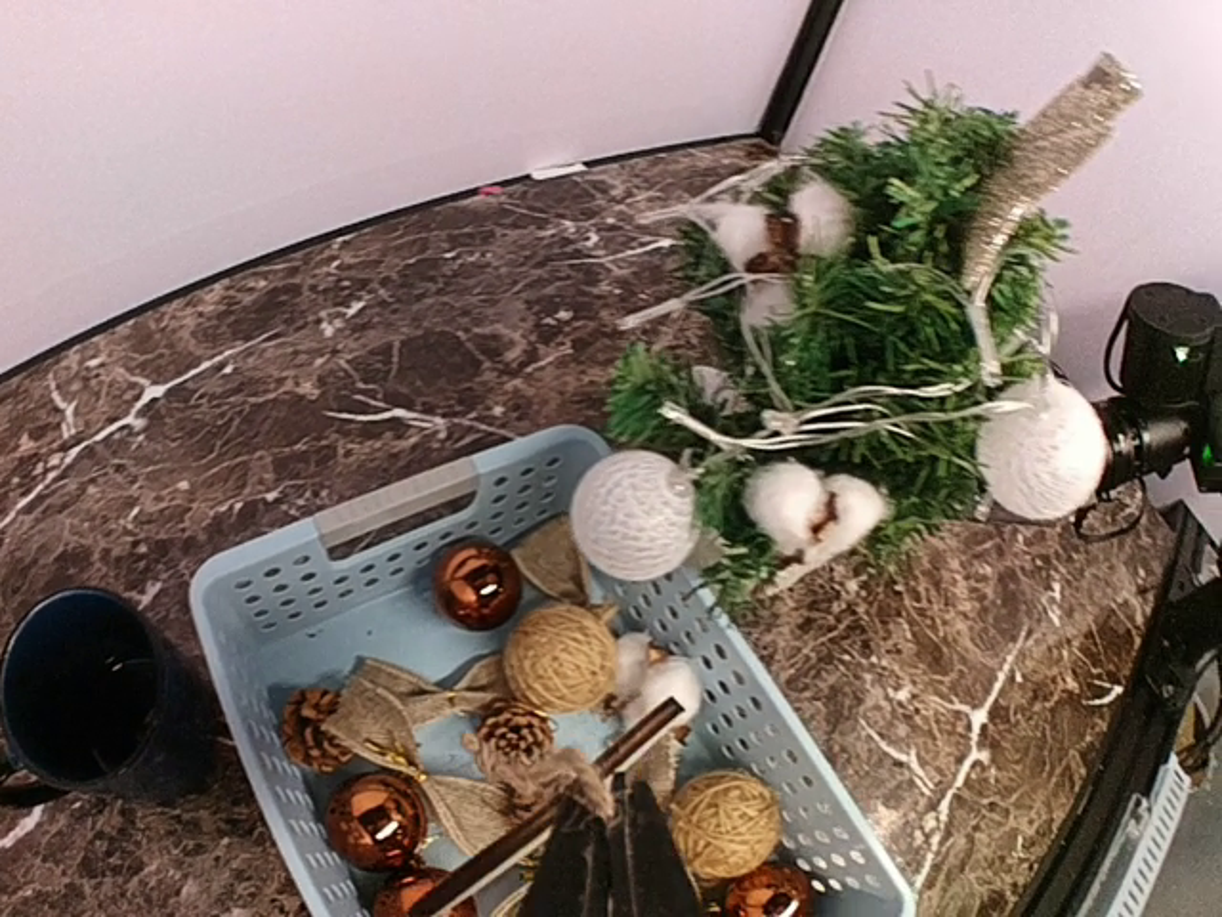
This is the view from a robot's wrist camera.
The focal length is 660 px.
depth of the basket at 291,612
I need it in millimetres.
296 mm from the camera.
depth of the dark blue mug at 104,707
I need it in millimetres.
257 mm from the camera.
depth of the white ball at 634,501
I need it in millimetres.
233 mm from the camera.
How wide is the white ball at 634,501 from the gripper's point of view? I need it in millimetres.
It measures about 45 mm.
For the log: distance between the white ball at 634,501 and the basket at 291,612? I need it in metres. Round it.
It's about 0.19 m.
